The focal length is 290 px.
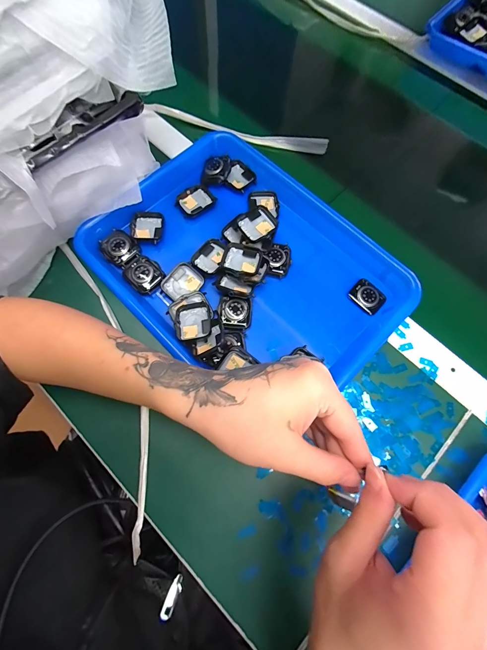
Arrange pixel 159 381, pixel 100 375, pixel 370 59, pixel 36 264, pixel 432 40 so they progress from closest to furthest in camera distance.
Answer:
pixel 159 381, pixel 100 375, pixel 36 264, pixel 432 40, pixel 370 59

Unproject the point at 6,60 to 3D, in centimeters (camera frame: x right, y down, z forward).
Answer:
(-17.2, -19.1, 21.0)

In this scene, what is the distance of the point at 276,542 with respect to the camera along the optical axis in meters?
0.268

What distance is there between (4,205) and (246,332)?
0.831 ft

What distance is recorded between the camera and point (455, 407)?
30.7 centimetres

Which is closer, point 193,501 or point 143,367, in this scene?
point 143,367

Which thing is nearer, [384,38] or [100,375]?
[100,375]

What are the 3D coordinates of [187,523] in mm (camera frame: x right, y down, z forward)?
(-54, 189, 276)

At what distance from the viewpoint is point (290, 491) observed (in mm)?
282

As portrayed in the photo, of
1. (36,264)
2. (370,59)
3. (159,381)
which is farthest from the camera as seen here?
(370,59)

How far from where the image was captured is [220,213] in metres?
0.373

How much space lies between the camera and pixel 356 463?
19.0 cm

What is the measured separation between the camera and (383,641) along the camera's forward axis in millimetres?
137

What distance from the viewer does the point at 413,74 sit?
1.607ft

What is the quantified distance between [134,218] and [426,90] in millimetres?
538

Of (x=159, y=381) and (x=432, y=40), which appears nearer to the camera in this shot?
(x=159, y=381)

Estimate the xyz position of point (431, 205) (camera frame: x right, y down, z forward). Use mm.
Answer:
(639, -408, 984)

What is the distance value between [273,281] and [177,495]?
247 mm

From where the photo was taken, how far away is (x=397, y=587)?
141mm

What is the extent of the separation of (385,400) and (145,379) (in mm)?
249

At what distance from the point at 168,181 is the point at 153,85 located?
127 millimetres

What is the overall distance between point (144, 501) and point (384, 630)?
0.703 feet

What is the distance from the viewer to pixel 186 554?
267mm
